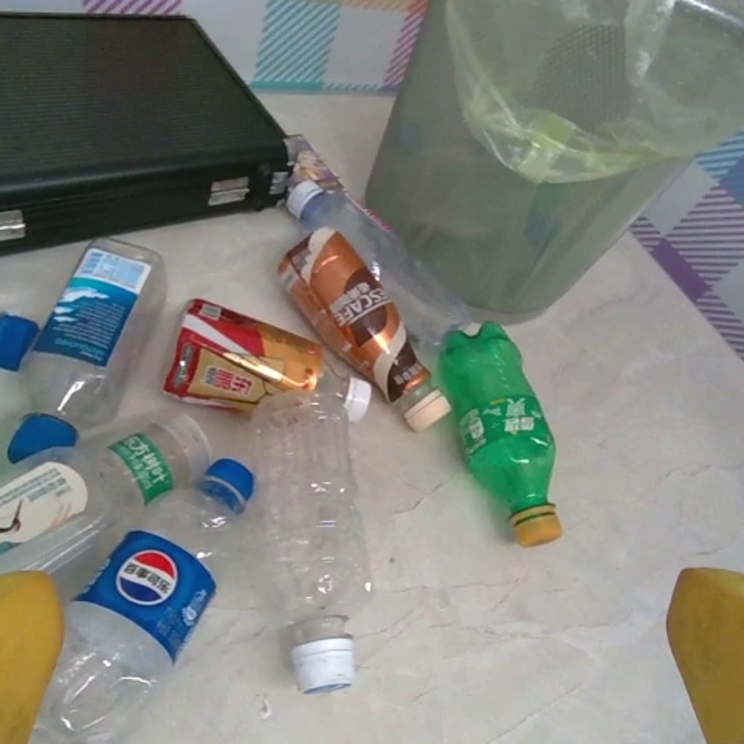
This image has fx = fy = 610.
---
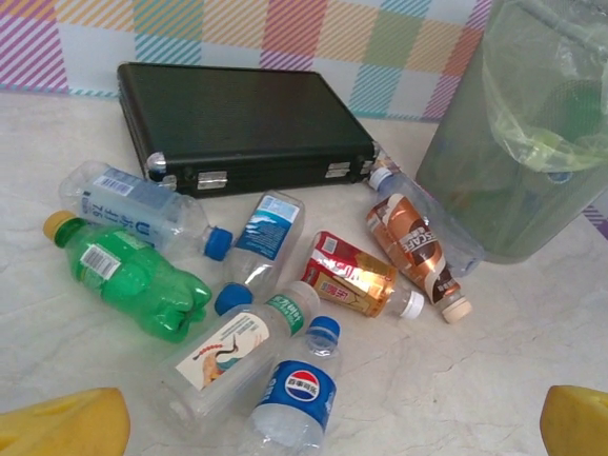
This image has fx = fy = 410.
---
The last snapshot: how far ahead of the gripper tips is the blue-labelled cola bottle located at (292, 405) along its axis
~153 mm.

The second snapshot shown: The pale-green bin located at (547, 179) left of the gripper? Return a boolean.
False

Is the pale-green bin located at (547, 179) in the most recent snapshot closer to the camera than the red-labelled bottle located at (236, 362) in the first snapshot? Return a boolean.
False

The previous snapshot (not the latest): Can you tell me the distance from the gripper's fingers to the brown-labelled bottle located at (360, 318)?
~345 mm.

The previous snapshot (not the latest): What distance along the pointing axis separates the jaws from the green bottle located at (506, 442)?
~275 mm.

